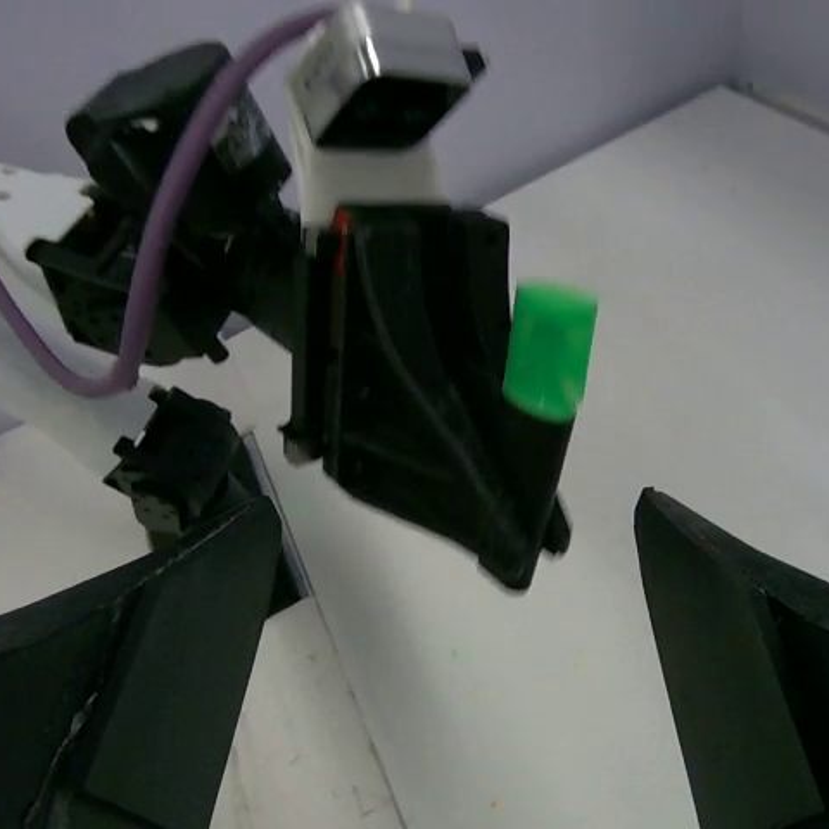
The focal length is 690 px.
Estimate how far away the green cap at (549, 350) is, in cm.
19.6
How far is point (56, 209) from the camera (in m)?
0.317
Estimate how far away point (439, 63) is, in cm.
20.0
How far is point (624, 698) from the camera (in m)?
0.432
